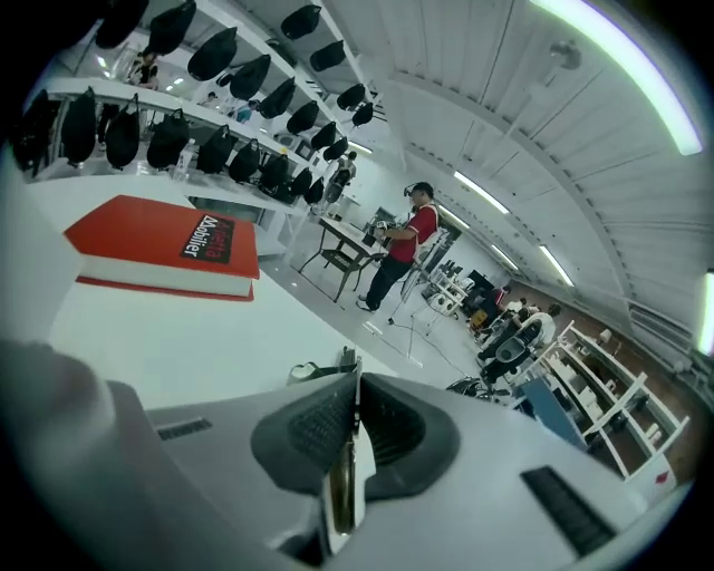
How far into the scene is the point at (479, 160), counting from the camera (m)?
2.14 m
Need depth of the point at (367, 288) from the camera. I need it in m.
2.51 m
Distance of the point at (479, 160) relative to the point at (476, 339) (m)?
3.98 m
